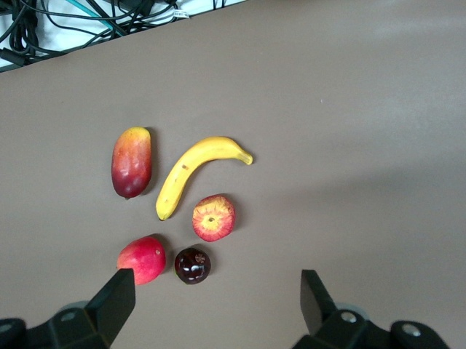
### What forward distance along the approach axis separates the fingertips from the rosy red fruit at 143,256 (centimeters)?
28.4 cm

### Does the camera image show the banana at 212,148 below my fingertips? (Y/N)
N

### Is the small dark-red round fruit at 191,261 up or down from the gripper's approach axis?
down

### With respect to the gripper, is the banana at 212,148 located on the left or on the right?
left

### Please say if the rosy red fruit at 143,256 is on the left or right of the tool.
left

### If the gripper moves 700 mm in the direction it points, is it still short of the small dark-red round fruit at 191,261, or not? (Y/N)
N

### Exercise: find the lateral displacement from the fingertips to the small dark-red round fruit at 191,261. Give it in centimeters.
left by 6.1 cm

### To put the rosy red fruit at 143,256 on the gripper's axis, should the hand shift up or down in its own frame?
down

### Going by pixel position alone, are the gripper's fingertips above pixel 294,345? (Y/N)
Y

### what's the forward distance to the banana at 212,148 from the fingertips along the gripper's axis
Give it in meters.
0.303 m

